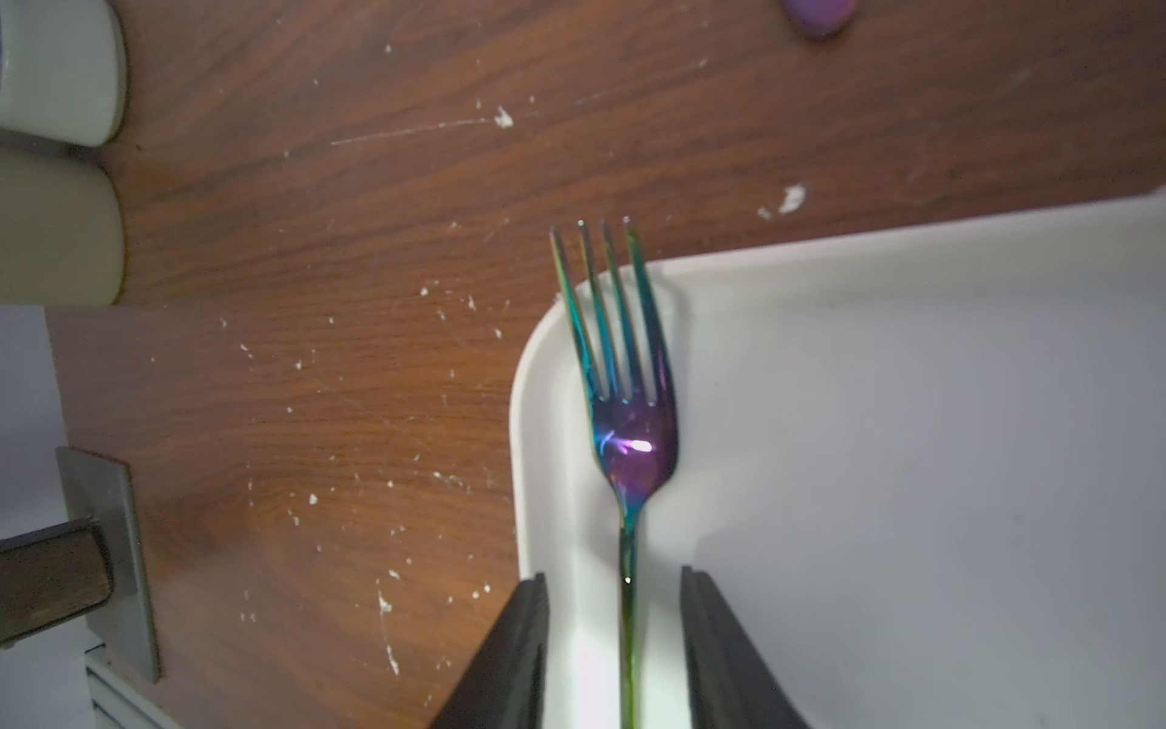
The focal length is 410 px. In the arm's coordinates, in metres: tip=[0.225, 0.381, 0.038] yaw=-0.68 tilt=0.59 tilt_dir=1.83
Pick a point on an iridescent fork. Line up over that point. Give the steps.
Iridescent fork: at (630, 434)
Going straight down, the gripper lands at: (611, 573)
Offset right in the picture ~ 0.006 m
Offset up in the picture ~ 0.036 m
Picture right, in the arm's axes = (cos(yaw), sin(yaw)) = (cos(-0.68), sin(-0.68)) = (0.778, -0.629)
Picture up, in the arm's axes = (-sin(yaw), cos(yaw)) = (0.629, 0.778)
Move = offset right * picture right + offset up * picture up = 0.006 * (0.778, -0.629) + 0.036 * (0.629, 0.778) = (0.027, 0.024) m
New position = tip + move = (0.225, 0.381) + (0.027, 0.024) = (0.252, 0.405) m
Distance to move = sqrt(0.027**2 + 0.024**2) = 0.036 m
Already lined up (within 0.02 m)? 0.036 >= 0.02, so no
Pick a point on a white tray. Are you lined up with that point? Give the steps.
White tray: at (883, 441)
Going straight down, the gripper lands at: (611, 573)
Offset right in the picture ~ 0.055 m
Offset up in the picture ~ 0.039 m
Picture right, in the arm's axes = (cos(yaw), sin(yaw)) = (cos(-0.68), sin(-0.68)) = (0.778, -0.629)
Picture up, in the arm's axes = (-sin(yaw), cos(yaw)) = (0.629, 0.778)
Move = offset right * picture right + offset up * picture up = 0.055 * (0.778, -0.629) + 0.039 * (0.629, 0.778) = (0.067, -0.004) m
New position = tip + move = (0.225, 0.381) + (0.067, -0.004) = (0.292, 0.377) m
Distance to move = sqrt(0.067**2 + (-0.004)**2) = 0.067 m
Lined up (within 0.02 m)? 0.067 >= 0.02, so no
